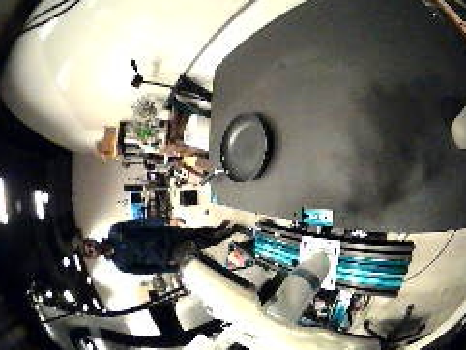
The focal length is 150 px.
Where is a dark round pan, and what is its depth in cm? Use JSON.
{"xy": [248, 138], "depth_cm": 59.0}
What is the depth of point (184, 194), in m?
2.839
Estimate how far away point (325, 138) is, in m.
0.376
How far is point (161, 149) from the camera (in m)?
1.596
